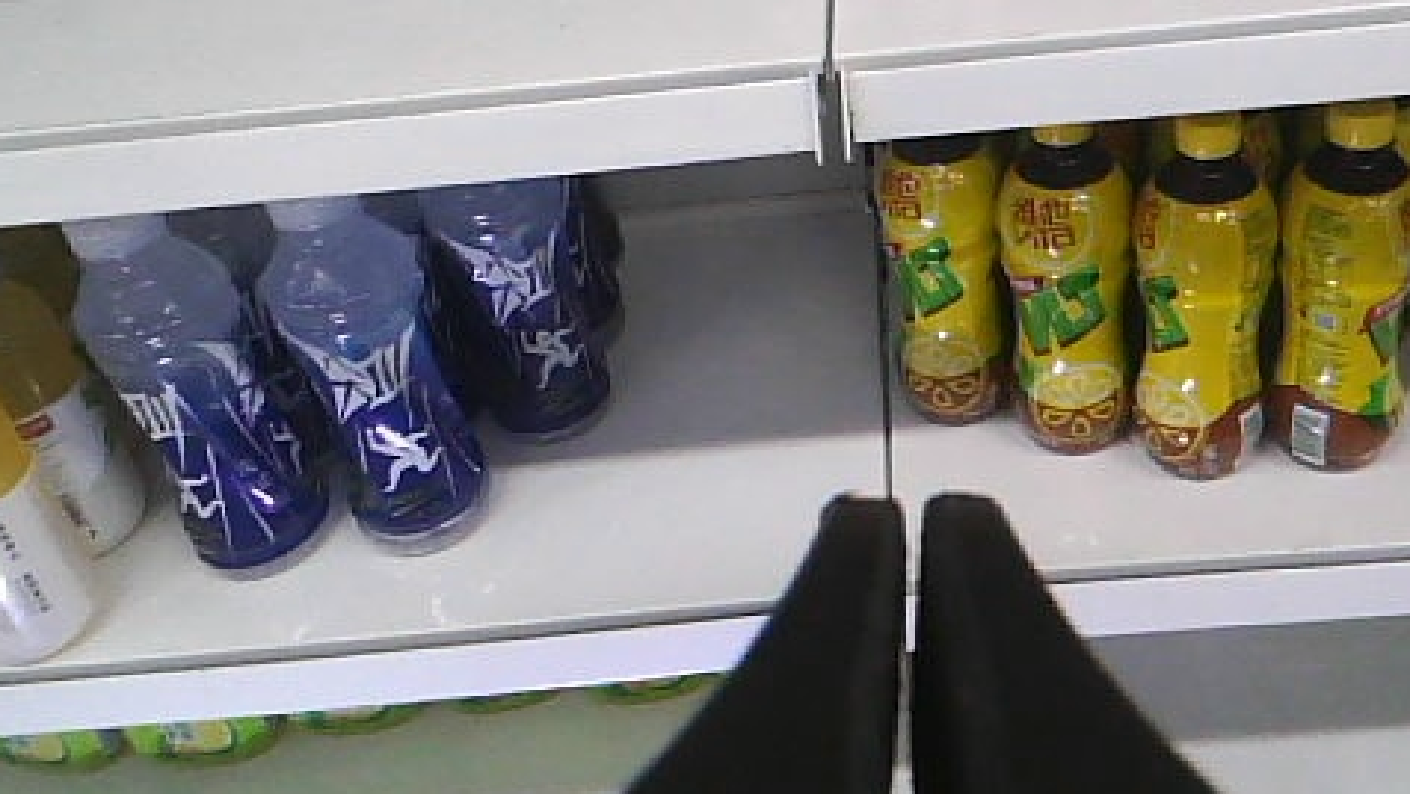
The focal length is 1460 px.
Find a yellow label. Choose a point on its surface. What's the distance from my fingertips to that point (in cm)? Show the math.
Where the fingertips would meet: pixel (912, 602), depth ≈ 12.0 cm
Yellow label: pixel (1346, 241), depth ≈ 67.4 cm
Forward = object depth − fingertip depth = 67.4 − 12.0 = 55.4 cm
Right of the fingertips ≈ 19.9 cm
Down from the fingertips ≈ -2.8 cm
Straight-line distance = √(forward² + right² + down²) = √(55.4² + 19.9² + (-2.8)²) = 58.9 cm
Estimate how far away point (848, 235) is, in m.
0.976
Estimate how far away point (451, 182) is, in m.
0.558
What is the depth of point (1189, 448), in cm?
74.4
